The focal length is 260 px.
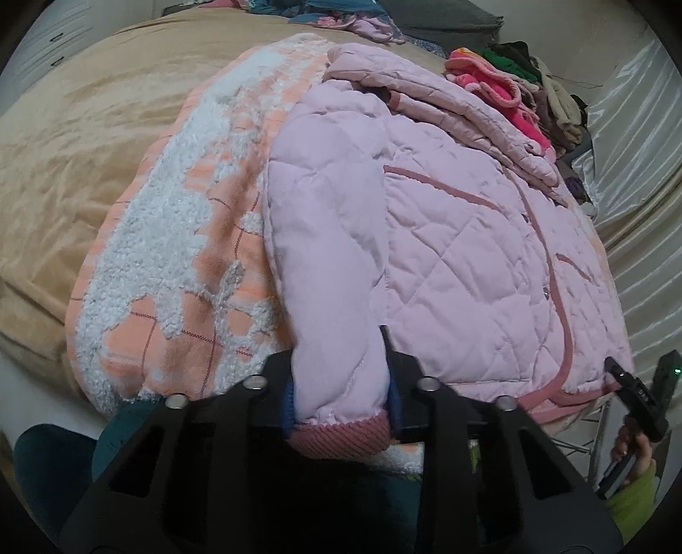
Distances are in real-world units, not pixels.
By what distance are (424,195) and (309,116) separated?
113 millimetres

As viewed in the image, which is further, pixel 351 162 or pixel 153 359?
pixel 351 162

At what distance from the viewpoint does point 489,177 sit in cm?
26.5

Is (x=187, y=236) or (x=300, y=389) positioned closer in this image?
(x=300, y=389)

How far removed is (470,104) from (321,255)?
33.3 centimetres

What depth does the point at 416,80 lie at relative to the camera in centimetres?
26.5

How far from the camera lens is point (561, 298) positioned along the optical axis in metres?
0.207

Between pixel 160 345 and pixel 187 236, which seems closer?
pixel 160 345

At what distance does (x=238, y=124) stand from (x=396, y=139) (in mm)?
146

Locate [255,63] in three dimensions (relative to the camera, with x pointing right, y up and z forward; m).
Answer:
(-0.141, 0.345, 0.317)

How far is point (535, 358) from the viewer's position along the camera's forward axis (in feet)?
0.542

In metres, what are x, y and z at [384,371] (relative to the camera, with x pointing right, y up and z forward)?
(0.015, -0.034, 0.085)

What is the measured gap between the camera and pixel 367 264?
13.2 centimetres

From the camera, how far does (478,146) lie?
30.8 centimetres

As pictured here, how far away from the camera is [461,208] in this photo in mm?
194

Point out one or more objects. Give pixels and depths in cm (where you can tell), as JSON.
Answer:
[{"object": "tan bedspread", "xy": [85, 141]}, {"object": "ribbed cuff", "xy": [341, 439], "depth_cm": 7.2}, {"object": "orange-and-white fleece blanket", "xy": [171, 264], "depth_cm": 13.2}, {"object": "pink quilted jacket", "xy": [477, 264], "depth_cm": 17.1}]

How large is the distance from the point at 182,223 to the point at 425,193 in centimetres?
17.5

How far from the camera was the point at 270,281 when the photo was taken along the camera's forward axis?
155mm
